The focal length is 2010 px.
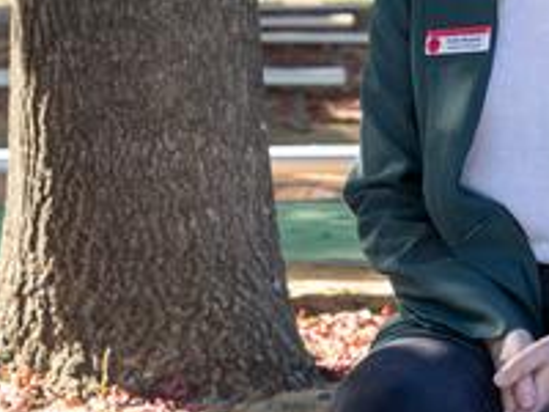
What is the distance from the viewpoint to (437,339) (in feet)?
10.2

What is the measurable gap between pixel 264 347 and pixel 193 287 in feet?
0.83

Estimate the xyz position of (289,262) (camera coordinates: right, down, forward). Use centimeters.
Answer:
(6, 21, 751)

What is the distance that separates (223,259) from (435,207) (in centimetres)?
218

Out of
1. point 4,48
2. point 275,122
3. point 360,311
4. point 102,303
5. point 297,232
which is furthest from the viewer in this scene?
point 4,48

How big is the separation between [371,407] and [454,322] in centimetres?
27

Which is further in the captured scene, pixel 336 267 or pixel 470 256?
pixel 336 267

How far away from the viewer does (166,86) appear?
17.1 ft

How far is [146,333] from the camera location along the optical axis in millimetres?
5316

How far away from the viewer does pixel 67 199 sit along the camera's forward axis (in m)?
5.33

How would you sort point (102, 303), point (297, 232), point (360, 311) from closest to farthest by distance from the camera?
point (102, 303), point (360, 311), point (297, 232)

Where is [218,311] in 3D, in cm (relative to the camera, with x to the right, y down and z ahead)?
(-15, 28, 532)

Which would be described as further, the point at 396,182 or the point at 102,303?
the point at 102,303

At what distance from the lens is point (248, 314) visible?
211 inches

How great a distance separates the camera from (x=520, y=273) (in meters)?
3.09

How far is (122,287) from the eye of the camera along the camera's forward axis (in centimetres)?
532

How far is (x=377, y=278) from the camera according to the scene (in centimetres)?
723

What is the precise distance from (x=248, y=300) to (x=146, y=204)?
382 mm

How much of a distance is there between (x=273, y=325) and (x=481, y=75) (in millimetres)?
2346

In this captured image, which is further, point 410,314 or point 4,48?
point 4,48

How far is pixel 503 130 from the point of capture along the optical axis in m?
3.13

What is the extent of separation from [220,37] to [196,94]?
17 cm

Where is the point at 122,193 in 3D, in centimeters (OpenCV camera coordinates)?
(-40, -3, 526)
